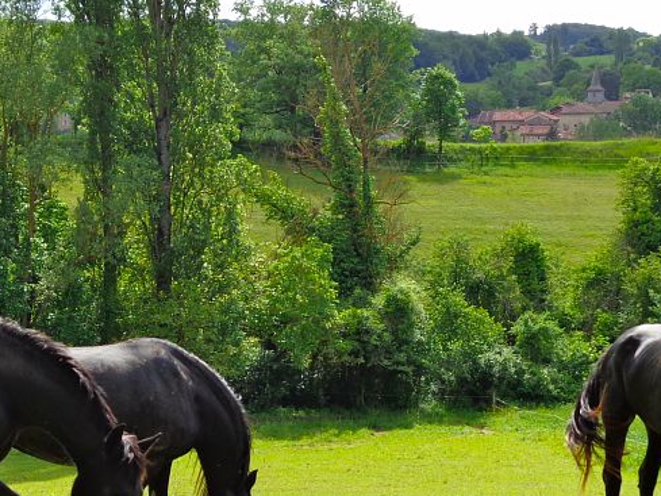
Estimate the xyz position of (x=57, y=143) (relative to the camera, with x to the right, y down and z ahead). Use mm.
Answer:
(-8885, -3389, 32708)

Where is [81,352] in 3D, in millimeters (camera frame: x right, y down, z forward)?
(-2826, 1184, 11436)

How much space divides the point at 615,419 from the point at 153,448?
5.32 metres

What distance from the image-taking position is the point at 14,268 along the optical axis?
32.3m

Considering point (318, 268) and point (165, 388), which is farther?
point (318, 268)

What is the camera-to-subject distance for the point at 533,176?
78.1 meters

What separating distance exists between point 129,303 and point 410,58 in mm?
51095

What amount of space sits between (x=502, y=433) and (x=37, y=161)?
17.3m

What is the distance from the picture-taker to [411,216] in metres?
63.9

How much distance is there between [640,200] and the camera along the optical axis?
53.6 metres

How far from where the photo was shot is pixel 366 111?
181 ft

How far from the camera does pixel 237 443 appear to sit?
36.7 feet

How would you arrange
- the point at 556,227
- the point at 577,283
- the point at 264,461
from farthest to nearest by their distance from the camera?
the point at 556,227
the point at 577,283
the point at 264,461

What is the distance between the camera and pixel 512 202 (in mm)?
69798

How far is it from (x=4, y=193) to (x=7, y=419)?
2574 centimetres

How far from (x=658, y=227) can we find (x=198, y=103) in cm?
2872

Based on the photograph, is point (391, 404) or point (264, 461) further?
point (391, 404)

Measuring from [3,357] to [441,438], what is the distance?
25.3m

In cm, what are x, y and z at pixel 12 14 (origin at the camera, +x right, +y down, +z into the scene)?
(-1066, -786, 3364)

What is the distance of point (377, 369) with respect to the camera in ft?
122

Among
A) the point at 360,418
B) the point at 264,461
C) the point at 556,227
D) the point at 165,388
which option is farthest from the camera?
the point at 556,227

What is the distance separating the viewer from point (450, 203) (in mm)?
68254

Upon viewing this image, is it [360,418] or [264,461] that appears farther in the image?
[360,418]
